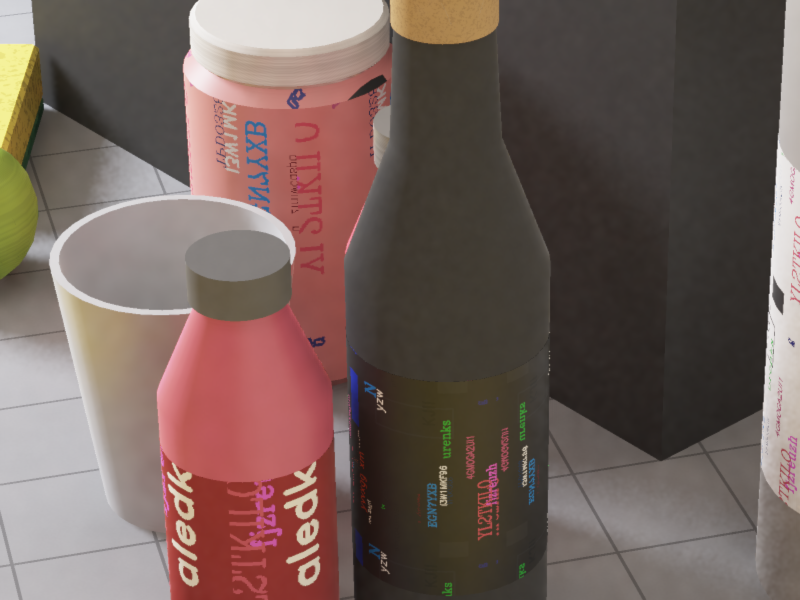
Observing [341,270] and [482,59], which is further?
[341,270]

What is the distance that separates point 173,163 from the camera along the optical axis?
3.855ft

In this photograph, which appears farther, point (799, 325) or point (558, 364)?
point (558, 364)

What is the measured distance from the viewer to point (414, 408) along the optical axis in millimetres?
827

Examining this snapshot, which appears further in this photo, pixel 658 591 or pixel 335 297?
pixel 335 297

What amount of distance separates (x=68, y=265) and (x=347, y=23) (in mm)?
129

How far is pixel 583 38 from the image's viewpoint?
946 mm

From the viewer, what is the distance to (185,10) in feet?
3.702

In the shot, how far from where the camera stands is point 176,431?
0.826m

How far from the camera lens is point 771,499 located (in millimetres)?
906

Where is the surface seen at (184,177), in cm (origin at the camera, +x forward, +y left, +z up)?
(117.2, 8.8, 5.0)

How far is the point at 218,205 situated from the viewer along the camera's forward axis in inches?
38.06

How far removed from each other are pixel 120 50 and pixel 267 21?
0.203 metres

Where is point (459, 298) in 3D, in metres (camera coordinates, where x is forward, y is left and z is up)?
(0.808, -0.017, 0.000)

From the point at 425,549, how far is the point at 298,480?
47mm

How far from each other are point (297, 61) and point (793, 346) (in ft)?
0.673

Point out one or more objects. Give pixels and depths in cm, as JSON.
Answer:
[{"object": "bottle", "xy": [247, 434], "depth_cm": 81.7}]

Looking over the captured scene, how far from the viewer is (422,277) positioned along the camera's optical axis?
80.8 centimetres
